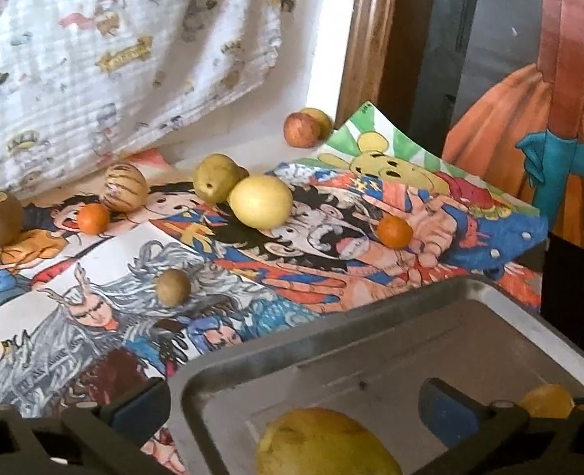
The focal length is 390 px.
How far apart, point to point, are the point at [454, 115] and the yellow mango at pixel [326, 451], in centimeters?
83.8

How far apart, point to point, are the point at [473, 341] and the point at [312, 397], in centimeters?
14.7

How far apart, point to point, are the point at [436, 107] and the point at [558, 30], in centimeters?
35.4

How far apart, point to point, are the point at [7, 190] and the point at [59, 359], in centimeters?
22.0

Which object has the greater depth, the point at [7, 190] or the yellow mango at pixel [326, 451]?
point at [7, 190]

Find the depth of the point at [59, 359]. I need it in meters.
0.212

